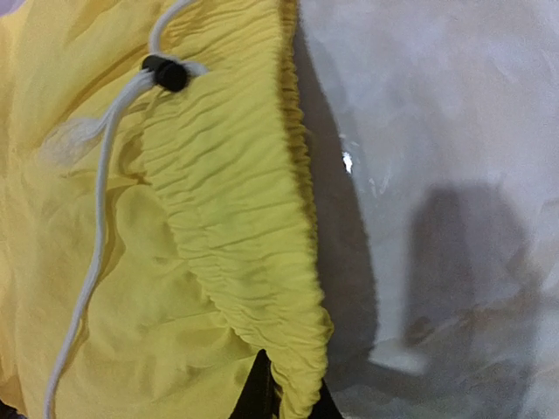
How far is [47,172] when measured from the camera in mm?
148

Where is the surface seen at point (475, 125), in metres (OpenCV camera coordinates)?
(0.062, -0.027, 0.079)

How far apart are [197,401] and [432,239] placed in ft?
0.381

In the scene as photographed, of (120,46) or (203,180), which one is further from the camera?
(120,46)

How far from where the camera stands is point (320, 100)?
0.322ft

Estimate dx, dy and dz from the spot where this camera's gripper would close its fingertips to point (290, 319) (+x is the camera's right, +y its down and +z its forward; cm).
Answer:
(0.2, -1.8, -0.4)

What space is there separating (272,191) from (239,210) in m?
0.014

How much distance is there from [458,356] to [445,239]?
1.61 inches

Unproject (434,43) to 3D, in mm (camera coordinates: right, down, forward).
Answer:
(53, -57, 83)

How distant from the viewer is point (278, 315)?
9.2 centimetres

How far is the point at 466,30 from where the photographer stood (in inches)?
3.05

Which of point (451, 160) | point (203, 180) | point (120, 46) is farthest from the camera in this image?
point (120, 46)

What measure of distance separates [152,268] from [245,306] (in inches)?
2.05

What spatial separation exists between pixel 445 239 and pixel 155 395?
148 millimetres

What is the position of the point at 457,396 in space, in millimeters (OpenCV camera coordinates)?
(62, 67, 78)

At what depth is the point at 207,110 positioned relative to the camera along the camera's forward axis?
104mm

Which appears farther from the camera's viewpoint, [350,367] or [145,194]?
[145,194]

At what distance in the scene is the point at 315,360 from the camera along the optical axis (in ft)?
0.248

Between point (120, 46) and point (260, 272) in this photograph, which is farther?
point (120, 46)

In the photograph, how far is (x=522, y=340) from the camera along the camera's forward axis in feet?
0.231

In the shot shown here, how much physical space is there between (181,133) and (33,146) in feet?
0.459

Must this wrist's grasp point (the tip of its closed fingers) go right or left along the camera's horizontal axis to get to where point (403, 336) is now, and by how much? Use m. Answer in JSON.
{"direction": "right", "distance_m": 0.039}

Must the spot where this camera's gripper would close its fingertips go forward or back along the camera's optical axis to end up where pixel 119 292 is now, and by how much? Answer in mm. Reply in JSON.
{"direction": "forward", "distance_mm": 38}

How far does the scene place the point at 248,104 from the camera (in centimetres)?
9.6

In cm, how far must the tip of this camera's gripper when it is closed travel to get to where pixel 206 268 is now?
4.3

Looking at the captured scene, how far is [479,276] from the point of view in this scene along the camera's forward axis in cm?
7.8

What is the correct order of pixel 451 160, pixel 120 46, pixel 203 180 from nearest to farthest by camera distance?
pixel 451 160 < pixel 203 180 < pixel 120 46
